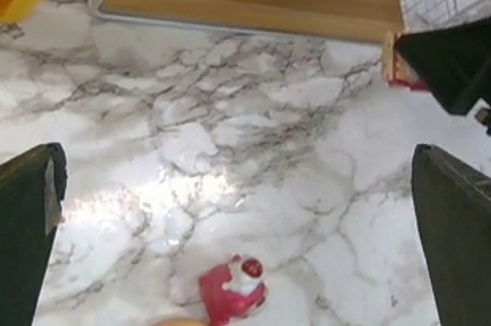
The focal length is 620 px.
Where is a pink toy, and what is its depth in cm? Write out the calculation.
Pixel: (232, 287)
Edges: (224, 264), (245, 316)
Size in the image = √((245 - 224)² + (316 - 264)²) = 56 px
Physical size ≈ 3.5 cm
Depth = focal length · physical size / size in the image = 620 · 3.5 / 56 = 38.8 cm
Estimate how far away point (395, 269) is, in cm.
51.5
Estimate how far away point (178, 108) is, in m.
0.472
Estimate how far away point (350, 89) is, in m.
0.555
